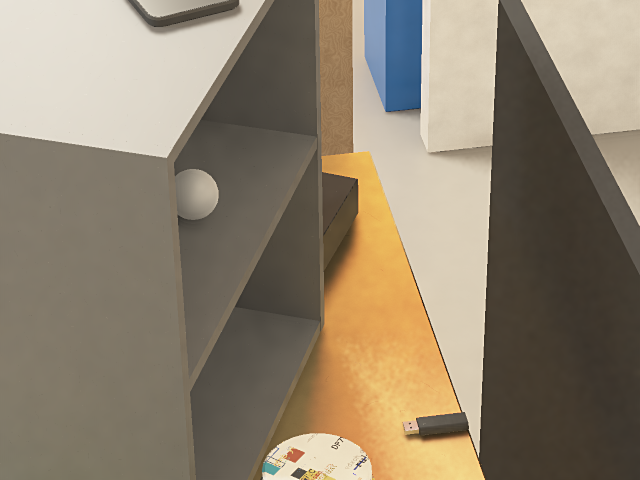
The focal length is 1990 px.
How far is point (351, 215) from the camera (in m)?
1.908
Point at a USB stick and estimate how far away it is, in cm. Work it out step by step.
Location: (437, 424)
Endpoints: (403, 428), (467, 420)
Size in pixels = sqrt((467 - 403)^2 + (428 - 420)^2) = 64 px
True size: about 5.4 cm
Distance = focal length * true size / size in pixels = 1990 * 5.4 / 64 = 167.9 cm
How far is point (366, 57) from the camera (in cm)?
331.9
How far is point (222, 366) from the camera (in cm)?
172.6
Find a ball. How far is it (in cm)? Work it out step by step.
Location: (195, 194)
Endpoints: (195, 169), (199, 218)
Size in pixels = sqrt((199 - 195)^2 + (218 - 169)^2) = 49 px
True size: about 3.8 cm
Distance = focal length * true size / size in pixels = 1990 * 3.8 / 49 = 154.3 cm
